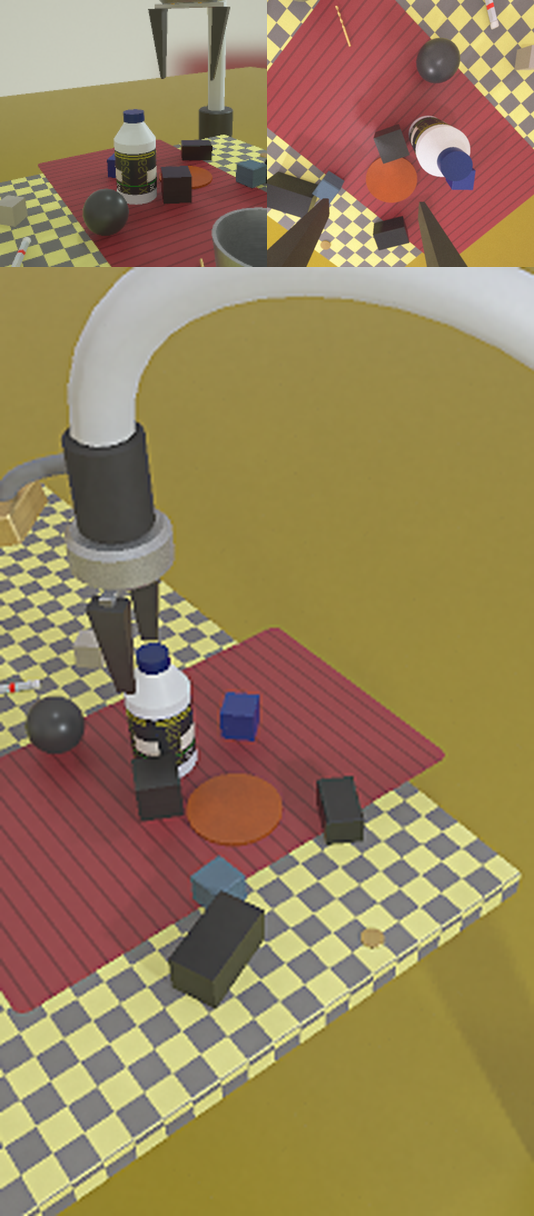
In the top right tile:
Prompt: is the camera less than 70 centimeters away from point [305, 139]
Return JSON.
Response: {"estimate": true}

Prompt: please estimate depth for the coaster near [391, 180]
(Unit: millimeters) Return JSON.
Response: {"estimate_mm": 310}

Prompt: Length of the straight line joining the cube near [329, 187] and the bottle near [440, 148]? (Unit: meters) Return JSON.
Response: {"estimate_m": 0.187}

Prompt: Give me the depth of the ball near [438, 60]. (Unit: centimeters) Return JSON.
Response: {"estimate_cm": 22.1}

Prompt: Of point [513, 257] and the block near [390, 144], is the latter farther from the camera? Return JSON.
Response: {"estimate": false}

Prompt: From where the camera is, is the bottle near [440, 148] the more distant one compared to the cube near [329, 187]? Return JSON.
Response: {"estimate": false}

